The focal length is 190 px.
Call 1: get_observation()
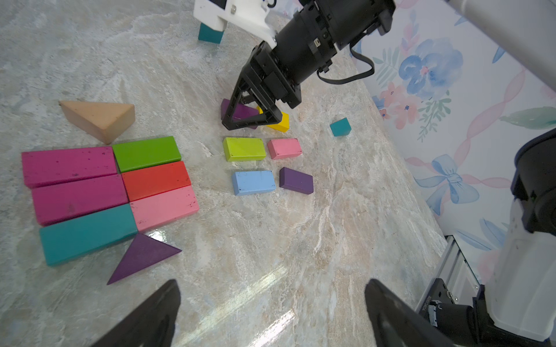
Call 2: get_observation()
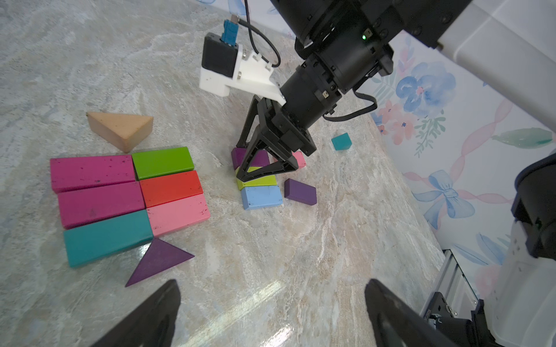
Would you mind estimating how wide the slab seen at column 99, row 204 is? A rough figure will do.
Around 3 cm.
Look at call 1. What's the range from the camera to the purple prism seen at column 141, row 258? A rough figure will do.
Around 17 cm.
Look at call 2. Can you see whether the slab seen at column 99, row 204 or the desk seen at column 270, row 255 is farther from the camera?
The desk.
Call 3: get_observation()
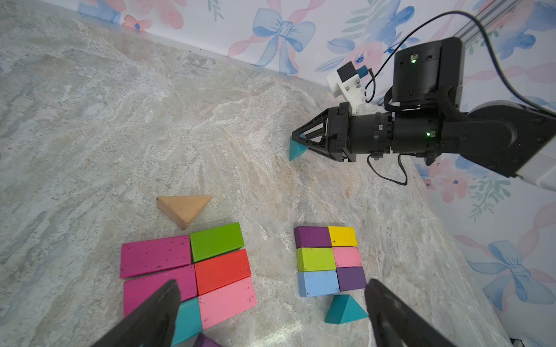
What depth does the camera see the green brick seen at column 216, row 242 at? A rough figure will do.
Around 23 cm.
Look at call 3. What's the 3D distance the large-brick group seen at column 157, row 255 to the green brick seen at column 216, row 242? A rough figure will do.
Around 6 cm.
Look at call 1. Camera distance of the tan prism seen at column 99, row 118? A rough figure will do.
Around 19 cm.
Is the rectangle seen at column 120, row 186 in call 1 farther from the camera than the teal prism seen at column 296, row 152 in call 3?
No.
